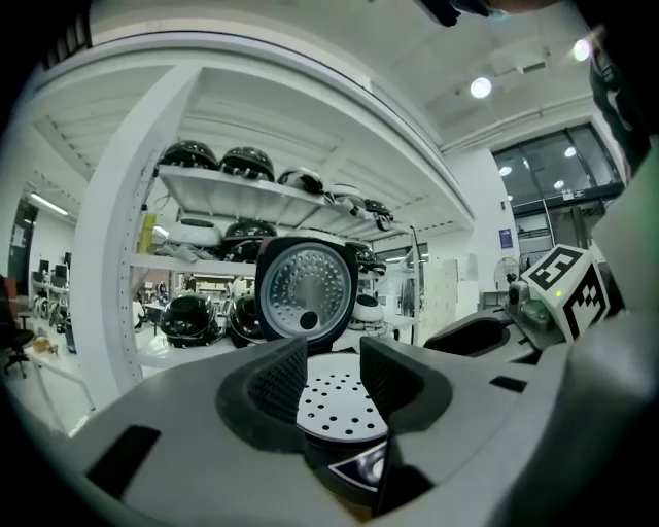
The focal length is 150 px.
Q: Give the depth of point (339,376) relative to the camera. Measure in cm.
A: It's about 27.5 cm away.
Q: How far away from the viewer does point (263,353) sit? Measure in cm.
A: 7.3 cm, roughly.
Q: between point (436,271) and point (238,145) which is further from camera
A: Point (436,271) lies farther out.
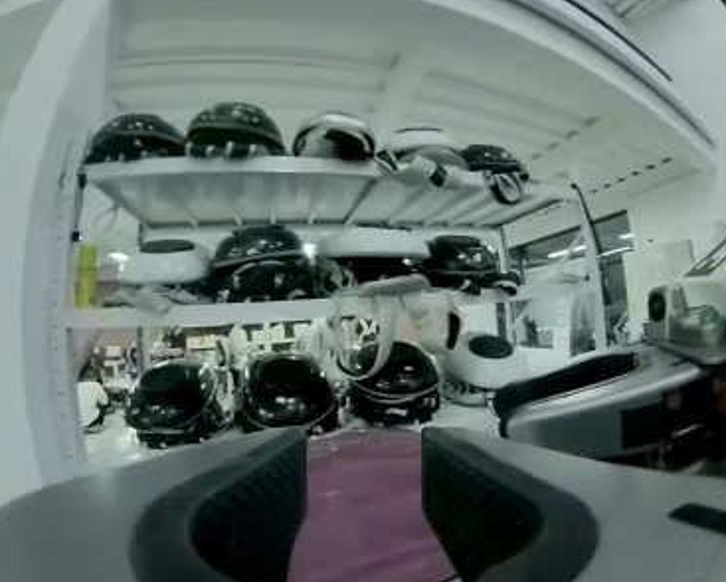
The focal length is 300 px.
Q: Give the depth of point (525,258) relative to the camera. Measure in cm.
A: It's about 571.4 cm away.
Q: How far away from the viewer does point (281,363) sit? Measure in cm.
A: 96.2 cm, roughly.
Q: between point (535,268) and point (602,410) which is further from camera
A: Point (535,268) lies farther out.
